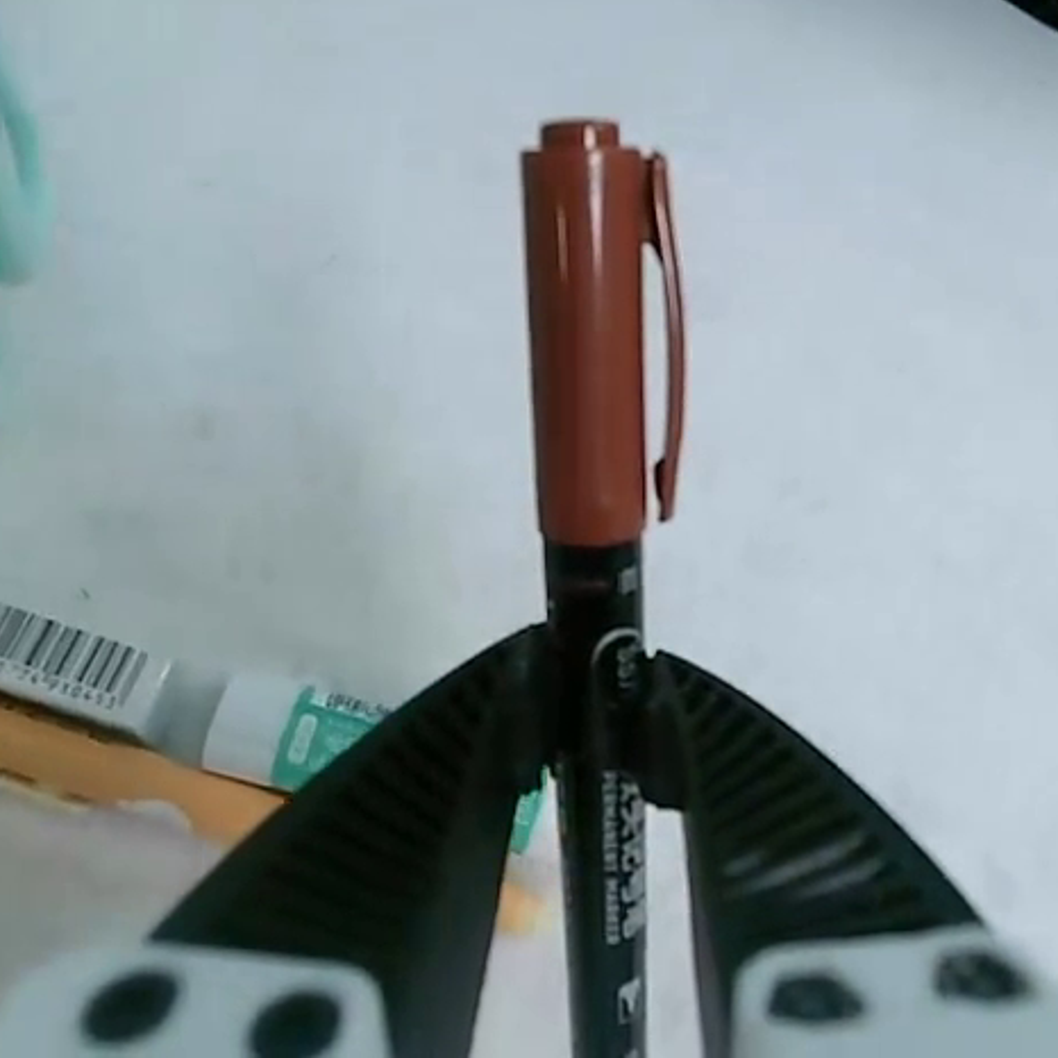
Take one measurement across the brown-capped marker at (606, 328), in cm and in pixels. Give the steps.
Physical size ≈ 4.4 cm
Endpoints: (596, 122), (617, 546)
Apparent size = √((617 - 596)² + (546 - 122)²) = 425 px
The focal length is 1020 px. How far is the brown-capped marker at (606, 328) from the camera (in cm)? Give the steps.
Depth = focal length · physical size / apparent size = 1020 · 4.4 / 425 = 10.6 cm
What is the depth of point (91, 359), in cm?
21.8
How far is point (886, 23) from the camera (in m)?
0.320
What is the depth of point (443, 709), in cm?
11.0
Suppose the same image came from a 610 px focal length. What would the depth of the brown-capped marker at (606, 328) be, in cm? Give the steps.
Depth = focal length · physical size / apparent size = 610 · 4.4 / 425 = 6.3 cm
